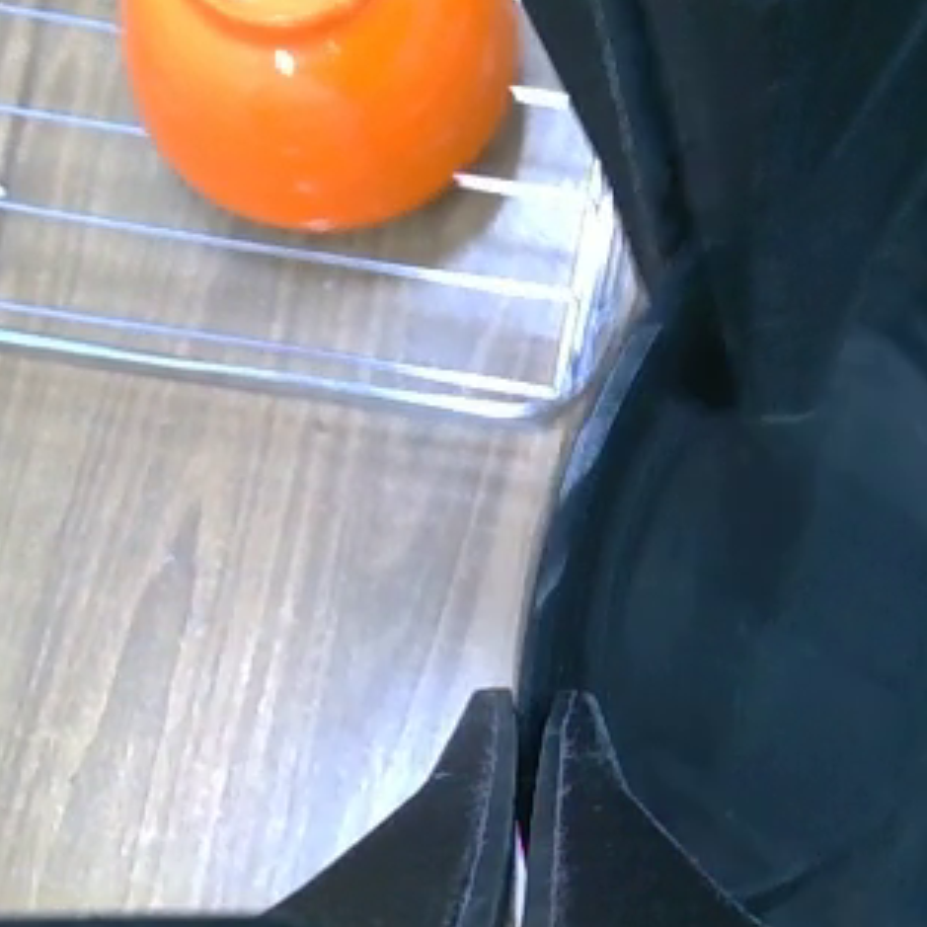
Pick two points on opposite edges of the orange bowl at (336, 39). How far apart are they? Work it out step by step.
Physical span ~ 10.7 cm
Edge pixels: (122, 39), (513, 39)
Span in the image = 513 - 122 = 391 px
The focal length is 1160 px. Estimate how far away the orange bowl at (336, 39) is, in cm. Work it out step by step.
Depth = focal length * physical span / span in the image = 1160 * 10.7 / 391 = 31.7 cm
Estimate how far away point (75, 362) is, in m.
0.364
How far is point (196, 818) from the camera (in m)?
0.360
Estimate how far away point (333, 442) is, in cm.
36.8
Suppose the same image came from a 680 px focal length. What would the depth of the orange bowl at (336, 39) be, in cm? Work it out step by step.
Depth = focal length * physical span / span in the image = 680 * 10.7 / 391 = 18.6 cm
